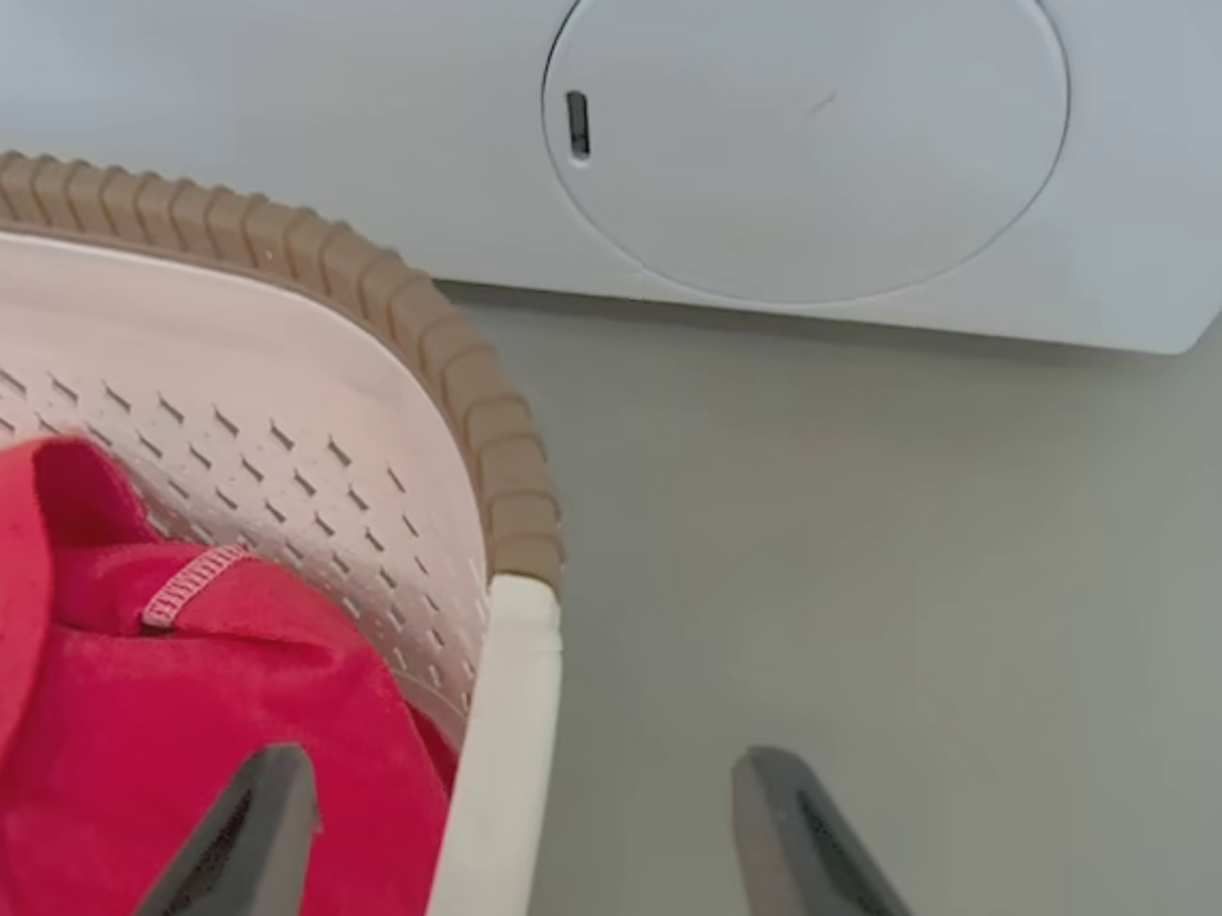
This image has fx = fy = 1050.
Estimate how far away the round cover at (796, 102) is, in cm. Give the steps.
Physical size ~ 11.1 cm
Edge pixels: (546, 126), (1068, 78)
Apparent size = sqrt((1068 - 546)**2 + (126 - 78)**2) = 524 px
Depth = focal length * physical size / apparent size = 1050 * 11.1 / 524 = 22.2 cm
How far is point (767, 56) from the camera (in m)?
0.217
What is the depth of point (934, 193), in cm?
24.6
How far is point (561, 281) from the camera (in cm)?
30.6
